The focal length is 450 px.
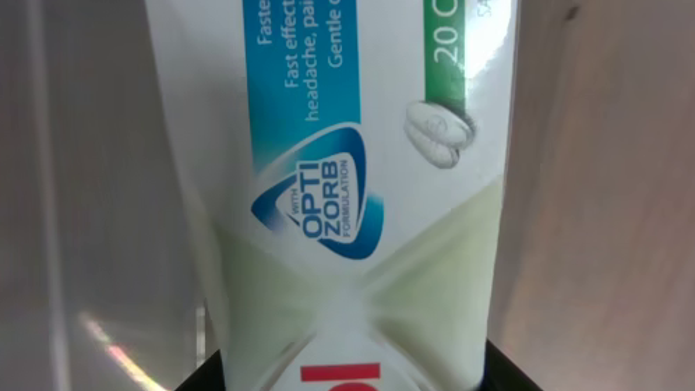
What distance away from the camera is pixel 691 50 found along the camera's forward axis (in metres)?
0.131

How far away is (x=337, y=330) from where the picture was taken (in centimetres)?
6.9

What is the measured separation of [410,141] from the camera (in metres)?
0.063

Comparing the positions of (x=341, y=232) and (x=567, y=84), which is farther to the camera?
(x=567, y=84)

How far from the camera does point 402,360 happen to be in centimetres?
6.9

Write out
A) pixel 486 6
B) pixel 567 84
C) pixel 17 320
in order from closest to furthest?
pixel 486 6 < pixel 567 84 < pixel 17 320

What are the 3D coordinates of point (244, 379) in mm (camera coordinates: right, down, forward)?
(-16, 29, 72)

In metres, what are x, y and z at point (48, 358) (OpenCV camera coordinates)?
(-0.123, 0.067, 0.189)

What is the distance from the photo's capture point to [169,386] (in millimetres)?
186

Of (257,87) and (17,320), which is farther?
(17,320)

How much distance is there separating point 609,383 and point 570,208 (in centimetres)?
7.1

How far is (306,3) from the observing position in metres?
0.060

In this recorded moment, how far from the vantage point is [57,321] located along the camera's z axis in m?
0.183

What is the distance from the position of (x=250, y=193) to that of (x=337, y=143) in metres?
0.014

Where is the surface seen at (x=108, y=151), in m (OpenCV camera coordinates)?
(-0.084, -0.015, 0.161)

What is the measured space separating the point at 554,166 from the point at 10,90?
0.186 metres

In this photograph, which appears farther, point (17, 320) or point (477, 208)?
point (17, 320)

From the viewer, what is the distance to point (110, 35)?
0.492 feet

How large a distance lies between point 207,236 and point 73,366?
6.46 inches

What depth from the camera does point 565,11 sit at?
13.2 centimetres

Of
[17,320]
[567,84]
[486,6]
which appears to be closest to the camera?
[486,6]

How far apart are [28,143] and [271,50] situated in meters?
0.145

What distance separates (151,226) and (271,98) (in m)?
0.123
